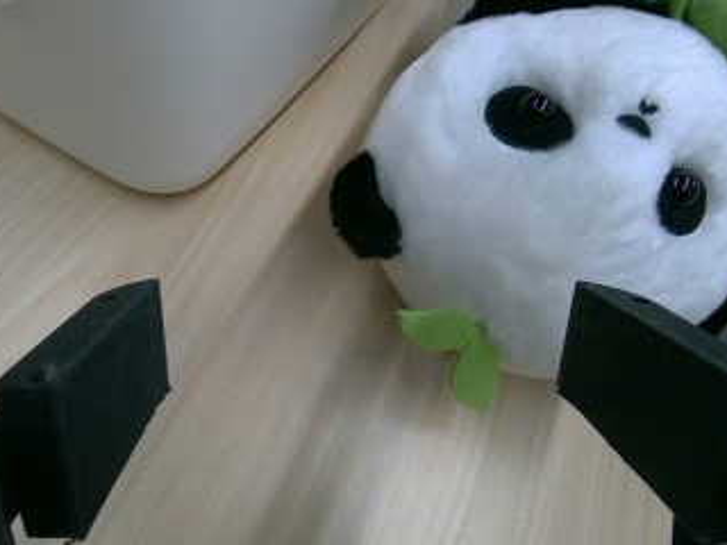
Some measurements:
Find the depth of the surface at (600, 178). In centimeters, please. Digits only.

13.5

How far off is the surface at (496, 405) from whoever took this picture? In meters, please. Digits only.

0.208

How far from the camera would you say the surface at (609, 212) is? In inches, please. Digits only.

5.4

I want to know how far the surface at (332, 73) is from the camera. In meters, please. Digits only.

0.281

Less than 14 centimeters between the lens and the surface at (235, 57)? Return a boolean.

false

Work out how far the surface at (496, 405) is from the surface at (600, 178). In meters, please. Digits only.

0.108

